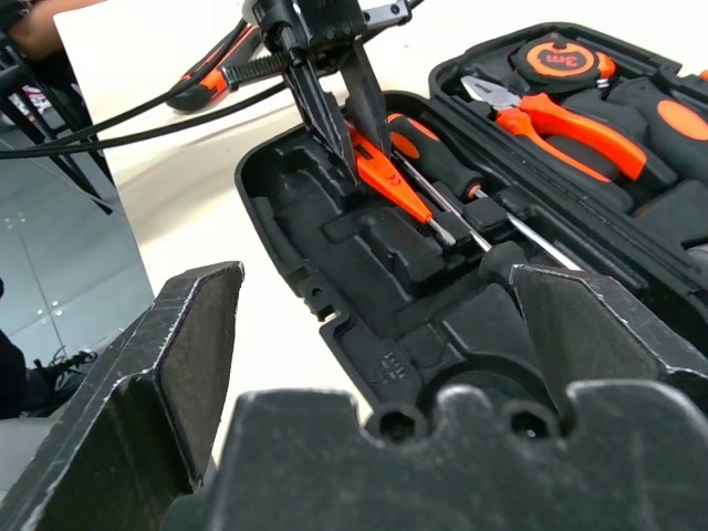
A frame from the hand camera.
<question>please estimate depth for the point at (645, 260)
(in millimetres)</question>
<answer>200 mm</answer>
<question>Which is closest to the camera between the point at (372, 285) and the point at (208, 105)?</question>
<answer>the point at (372, 285)</answer>
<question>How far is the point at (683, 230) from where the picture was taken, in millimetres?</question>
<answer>213 mm</answer>
